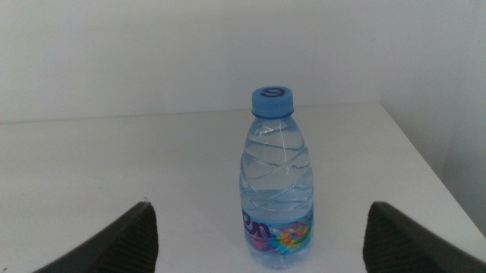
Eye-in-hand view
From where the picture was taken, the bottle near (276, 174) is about 27 cm away.
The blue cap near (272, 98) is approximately 3 cm in width.
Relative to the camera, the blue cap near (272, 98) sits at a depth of 25 cm.
